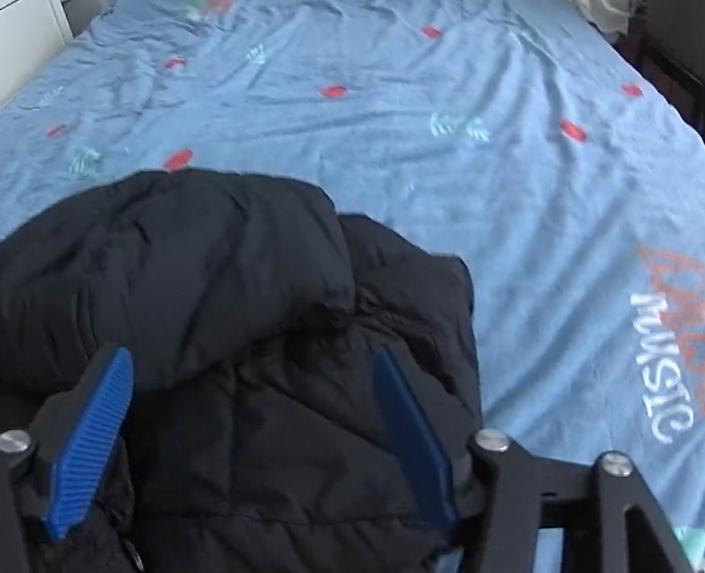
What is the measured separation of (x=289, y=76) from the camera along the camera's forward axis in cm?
70.2

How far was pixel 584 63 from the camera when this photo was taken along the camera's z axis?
69.1cm

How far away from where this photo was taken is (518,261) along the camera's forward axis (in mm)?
411

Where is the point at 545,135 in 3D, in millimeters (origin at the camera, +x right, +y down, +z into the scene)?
(257, -182, 536)

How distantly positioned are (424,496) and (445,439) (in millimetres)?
12

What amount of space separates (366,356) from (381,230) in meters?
0.150

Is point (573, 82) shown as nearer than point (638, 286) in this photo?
No

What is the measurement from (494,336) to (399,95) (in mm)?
410

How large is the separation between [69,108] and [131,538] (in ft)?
2.827

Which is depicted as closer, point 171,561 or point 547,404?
point 171,561

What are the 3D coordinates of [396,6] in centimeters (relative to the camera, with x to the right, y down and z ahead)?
(12.6, -60.9, 88.7)

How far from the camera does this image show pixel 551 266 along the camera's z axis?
402mm

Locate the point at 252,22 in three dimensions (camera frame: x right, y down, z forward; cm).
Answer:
(-21.1, -60.8, 92.1)

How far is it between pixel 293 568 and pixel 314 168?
0.439m

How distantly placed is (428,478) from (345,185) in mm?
454

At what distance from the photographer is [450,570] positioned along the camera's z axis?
0.248 m

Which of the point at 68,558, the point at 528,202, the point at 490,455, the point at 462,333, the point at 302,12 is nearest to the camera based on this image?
the point at 490,455

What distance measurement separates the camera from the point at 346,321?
0.279 m

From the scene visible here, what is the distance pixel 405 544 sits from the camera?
0.210 metres

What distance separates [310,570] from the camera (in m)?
0.204

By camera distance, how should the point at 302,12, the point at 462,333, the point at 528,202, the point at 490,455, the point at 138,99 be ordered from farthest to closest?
the point at 302,12
the point at 138,99
the point at 528,202
the point at 462,333
the point at 490,455

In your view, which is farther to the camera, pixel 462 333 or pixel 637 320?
pixel 637 320

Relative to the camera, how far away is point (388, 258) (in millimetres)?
340
